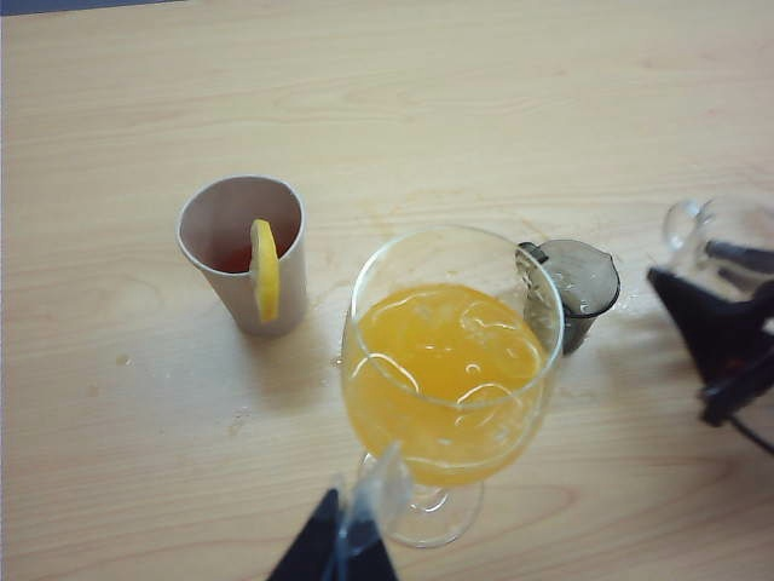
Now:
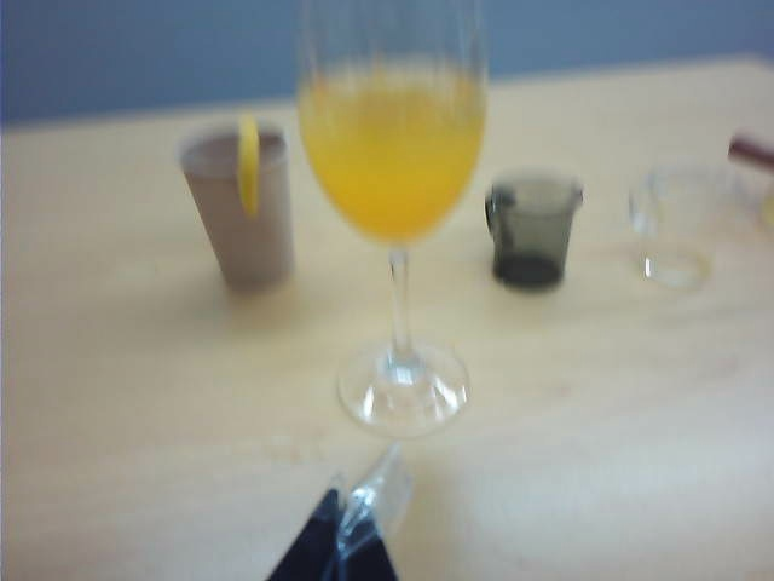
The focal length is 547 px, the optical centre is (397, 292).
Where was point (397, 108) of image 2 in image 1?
[456, 433]
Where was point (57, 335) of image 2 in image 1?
[72, 394]
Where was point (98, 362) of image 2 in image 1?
[121, 436]
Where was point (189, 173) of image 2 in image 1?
[196, 261]
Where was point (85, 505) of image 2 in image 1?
out of view
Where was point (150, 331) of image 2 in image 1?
[166, 393]
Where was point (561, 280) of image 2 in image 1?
[580, 344]
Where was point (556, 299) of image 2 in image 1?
[572, 372]
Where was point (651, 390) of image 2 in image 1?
[646, 504]
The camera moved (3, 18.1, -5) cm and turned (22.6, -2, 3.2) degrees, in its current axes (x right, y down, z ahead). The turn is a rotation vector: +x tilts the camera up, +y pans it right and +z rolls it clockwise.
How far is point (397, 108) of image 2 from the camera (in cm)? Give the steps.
Same point in image 1: (456, 433)
Lens distortion: small
With the camera's turn undone = (456, 433) rotated by (-22.6, 2, -3.2) degrees = (507, 701)
Disparity in y = 701 − 108 = 593 px
Pixels from centre = 701 − 292 = 409 px
Depth = (focal length × move down − pixels from centre × move ahead) ÷ disparity = (547 × 18.1 − 409 × (-5)) ÷ 593 = (9900.7 − (-2045)) ÷ 593 = 11945.7 ÷ 593 = 20.1 cm
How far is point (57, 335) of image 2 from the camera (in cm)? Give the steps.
Same point in image 1: (72, 394)
Lens distortion: small
With the camera's turn undone = (72, 394) rotated by (-22.6, 2, -3.2) degrees = (56, 666)
Disparity in y = 666 − 335 = 331 px
Pixels from centre = 666 − 292 = 374 px
Depth = (focal length × move down − pixels from centre × move ahead) ÷ disparity = (547 × 18.1 − 374 × (-5)) ÷ 331 = (9900.7 − (-1870)) ÷ 331 = 11770.7 ÷ 331 = 35.6 cm
